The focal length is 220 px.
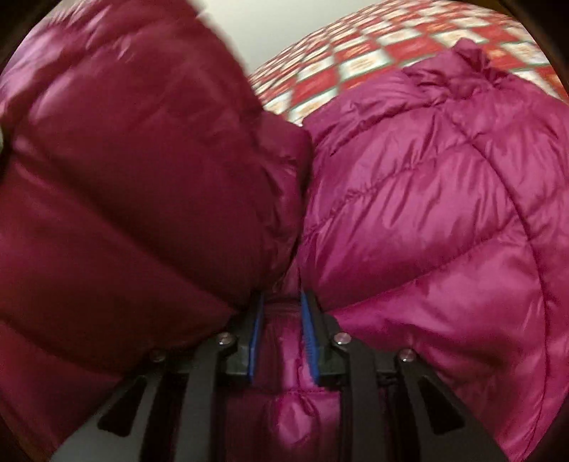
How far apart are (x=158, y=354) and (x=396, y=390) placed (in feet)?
0.286

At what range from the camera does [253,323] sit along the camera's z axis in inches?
3.35

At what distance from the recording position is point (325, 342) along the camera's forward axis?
0.076 meters

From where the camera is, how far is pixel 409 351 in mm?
63

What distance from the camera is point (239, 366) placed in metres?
0.067

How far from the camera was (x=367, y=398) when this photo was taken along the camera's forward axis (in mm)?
49

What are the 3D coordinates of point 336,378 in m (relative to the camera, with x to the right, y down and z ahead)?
(0.020, 0.047, 0.065)

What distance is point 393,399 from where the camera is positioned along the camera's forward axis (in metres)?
0.056

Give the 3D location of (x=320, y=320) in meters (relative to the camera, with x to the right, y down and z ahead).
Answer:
(0.017, 0.032, 0.087)

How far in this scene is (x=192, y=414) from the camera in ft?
0.141

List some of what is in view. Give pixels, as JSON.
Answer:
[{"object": "jacket", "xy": [135, 171]}]

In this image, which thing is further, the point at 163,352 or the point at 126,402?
the point at 163,352

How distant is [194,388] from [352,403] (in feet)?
0.154

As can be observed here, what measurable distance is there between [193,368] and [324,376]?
44mm

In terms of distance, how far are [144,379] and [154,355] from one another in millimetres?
12

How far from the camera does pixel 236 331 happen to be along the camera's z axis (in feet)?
0.268

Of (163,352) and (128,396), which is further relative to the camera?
(163,352)
